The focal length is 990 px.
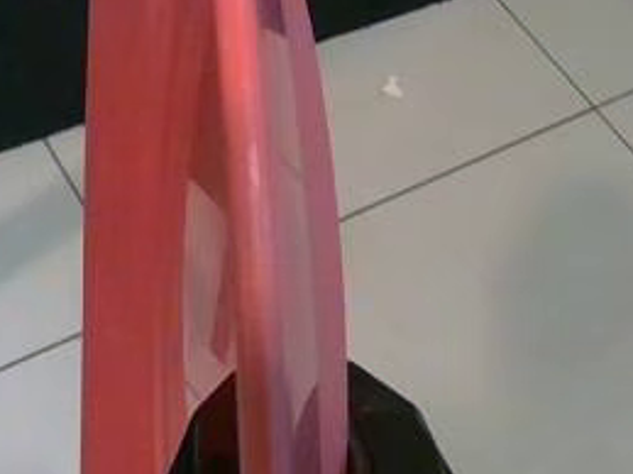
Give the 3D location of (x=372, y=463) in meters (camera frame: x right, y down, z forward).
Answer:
(0.005, 0.019, 0.083)

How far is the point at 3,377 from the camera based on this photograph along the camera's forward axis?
0.740m

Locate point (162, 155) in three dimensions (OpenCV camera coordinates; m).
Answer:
(-0.028, -0.015, 0.177)

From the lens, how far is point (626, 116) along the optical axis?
3.548ft

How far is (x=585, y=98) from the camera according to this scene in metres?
1.078

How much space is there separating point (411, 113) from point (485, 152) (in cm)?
8.1

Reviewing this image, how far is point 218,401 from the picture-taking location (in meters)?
0.085

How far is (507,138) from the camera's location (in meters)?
1.019

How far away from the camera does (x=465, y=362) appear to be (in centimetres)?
87.4

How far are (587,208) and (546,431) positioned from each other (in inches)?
9.68

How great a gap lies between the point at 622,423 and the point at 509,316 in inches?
5.16

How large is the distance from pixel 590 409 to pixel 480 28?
432mm

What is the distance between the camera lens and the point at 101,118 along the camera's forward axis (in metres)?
0.193

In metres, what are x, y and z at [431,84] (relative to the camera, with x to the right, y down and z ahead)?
(0.113, -0.155, 1.028)

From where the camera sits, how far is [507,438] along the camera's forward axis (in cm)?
84.8

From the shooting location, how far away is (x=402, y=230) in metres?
0.924
